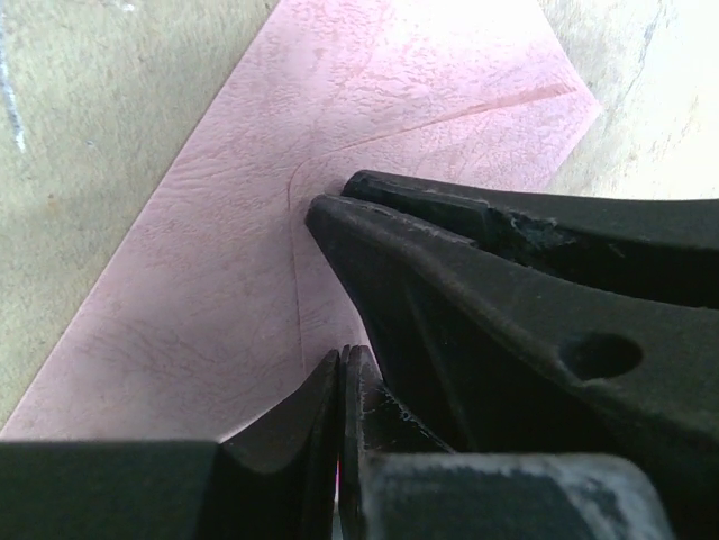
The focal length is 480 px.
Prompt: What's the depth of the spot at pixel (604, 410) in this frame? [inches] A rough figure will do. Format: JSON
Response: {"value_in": 2}

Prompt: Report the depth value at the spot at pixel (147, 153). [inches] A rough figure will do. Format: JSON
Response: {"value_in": 4}

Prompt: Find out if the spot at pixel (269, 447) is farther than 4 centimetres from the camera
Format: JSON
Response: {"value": true}

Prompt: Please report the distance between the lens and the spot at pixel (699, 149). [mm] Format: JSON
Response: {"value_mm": 245}

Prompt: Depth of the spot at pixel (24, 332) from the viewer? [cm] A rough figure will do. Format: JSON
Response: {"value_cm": 10}

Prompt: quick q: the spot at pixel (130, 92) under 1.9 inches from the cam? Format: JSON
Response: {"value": false}

